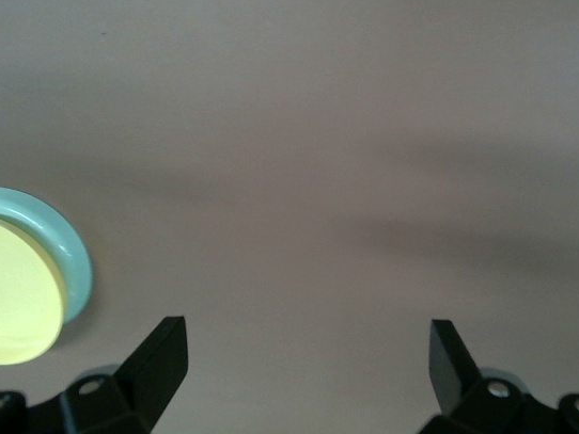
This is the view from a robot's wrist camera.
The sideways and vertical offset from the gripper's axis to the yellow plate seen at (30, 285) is 31 cm left and 8 cm down.
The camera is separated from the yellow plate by 43 cm.
